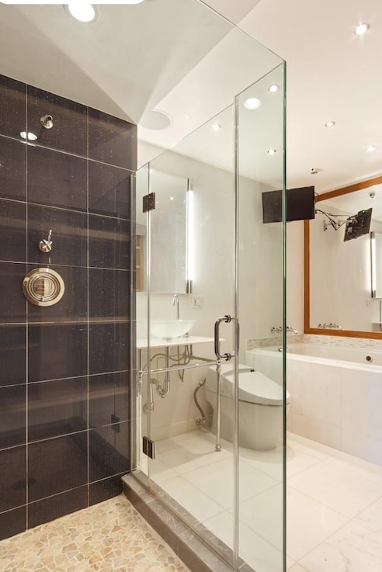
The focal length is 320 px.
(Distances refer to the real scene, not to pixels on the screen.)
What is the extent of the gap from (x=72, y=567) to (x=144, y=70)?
7.92ft

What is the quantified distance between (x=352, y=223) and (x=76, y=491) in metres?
3.61

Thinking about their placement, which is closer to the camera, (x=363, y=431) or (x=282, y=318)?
(x=282, y=318)

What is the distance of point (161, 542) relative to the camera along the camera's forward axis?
150cm

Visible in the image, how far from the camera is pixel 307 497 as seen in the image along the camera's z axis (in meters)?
1.84

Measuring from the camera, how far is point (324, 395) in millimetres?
2595

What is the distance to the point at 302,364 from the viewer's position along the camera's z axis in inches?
110

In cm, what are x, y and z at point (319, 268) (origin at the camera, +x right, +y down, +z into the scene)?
(158, -20, 388)

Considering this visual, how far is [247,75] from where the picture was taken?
1.66 m

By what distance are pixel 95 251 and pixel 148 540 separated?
155cm

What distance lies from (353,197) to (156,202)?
103 inches

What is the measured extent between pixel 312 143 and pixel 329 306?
184 centimetres

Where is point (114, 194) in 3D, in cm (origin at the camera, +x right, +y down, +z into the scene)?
(-46, -55, 202)

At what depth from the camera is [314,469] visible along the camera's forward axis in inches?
85.1

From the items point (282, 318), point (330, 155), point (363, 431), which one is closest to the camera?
point (282, 318)

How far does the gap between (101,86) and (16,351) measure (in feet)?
4.80

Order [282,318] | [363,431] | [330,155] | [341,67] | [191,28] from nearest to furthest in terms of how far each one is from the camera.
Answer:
[282,318]
[191,28]
[341,67]
[363,431]
[330,155]

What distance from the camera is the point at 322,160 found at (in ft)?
10.2

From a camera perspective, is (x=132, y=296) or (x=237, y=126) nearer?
(x=237, y=126)

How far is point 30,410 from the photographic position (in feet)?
5.49

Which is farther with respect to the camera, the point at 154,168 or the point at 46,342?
the point at 154,168

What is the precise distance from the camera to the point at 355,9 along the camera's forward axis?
155 cm

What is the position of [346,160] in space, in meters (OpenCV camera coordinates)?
(1.50, -1.19, 3.11)
